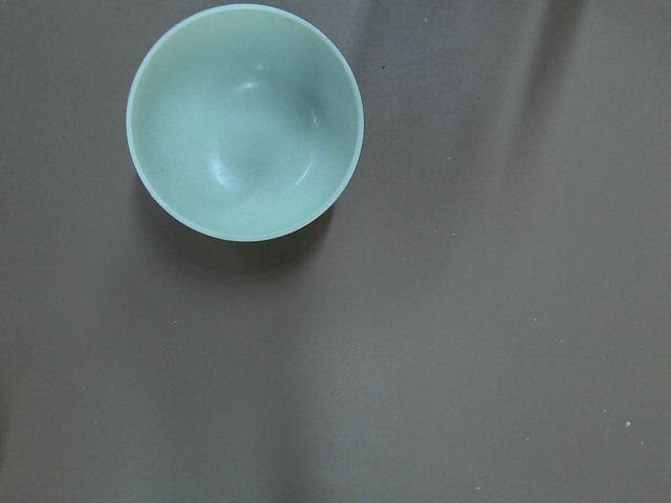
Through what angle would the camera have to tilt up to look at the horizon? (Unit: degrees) 88
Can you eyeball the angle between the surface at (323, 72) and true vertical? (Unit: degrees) 24
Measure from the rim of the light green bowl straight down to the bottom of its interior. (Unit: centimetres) 5.1
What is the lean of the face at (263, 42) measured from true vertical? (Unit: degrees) 24
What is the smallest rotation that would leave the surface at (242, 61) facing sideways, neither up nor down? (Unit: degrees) 30
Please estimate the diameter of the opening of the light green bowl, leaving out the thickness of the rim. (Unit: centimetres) 12.7
